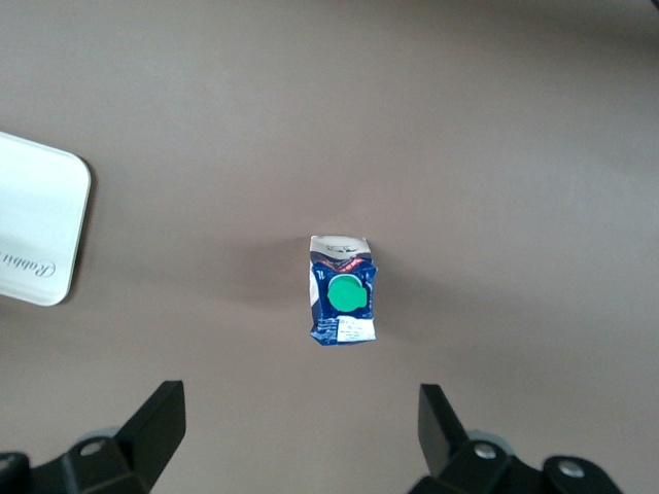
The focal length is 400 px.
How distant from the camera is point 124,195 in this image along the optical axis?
1.791ft

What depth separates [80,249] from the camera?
0.559 metres

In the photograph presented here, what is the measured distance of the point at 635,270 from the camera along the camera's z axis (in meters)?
0.555

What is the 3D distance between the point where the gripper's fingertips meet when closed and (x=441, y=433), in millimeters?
64

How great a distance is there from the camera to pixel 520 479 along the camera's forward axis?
10.0 centimetres

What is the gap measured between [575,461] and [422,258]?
0.466m

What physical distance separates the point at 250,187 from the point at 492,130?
0.333 m

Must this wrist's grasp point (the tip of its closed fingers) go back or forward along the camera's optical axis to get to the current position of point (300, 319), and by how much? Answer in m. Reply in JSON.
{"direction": "forward", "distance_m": 0.410}

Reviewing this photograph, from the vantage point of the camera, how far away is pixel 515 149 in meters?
0.530

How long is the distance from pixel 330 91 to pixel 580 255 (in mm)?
412

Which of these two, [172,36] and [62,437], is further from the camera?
[62,437]

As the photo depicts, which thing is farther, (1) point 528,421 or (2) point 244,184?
(1) point 528,421

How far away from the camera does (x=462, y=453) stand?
0.344 feet

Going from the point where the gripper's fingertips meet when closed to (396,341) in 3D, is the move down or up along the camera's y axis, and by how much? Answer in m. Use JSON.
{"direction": "down", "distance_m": 0.074}

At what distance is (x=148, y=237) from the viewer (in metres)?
0.555

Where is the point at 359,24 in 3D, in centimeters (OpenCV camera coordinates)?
(3.6, -28.8, 50.8)

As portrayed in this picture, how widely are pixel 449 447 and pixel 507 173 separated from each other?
0.495 metres

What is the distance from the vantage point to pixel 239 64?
517 mm

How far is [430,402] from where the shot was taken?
0.131 metres

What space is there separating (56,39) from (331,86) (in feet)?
1.193

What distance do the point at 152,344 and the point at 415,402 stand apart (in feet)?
1.304

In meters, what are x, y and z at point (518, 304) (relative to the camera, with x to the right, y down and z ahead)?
(0.265, 0.079, 0.565)

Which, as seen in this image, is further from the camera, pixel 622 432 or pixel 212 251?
pixel 622 432

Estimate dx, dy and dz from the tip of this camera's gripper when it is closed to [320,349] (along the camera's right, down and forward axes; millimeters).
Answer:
(-6, 87, 416)

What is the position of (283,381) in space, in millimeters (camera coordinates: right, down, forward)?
(-72, 197, 589)
